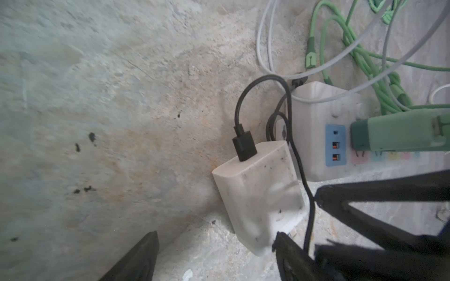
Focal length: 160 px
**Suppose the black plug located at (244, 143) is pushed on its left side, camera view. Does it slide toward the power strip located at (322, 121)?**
yes

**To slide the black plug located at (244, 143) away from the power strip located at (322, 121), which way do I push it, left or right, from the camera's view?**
left

